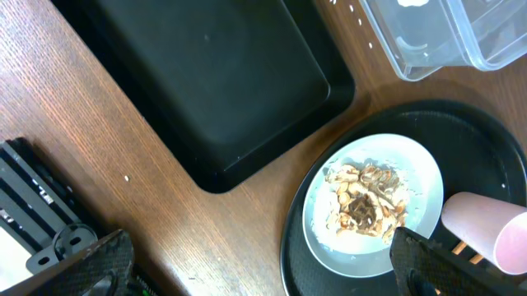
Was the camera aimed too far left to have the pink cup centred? Yes.
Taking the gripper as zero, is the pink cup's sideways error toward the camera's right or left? Right.
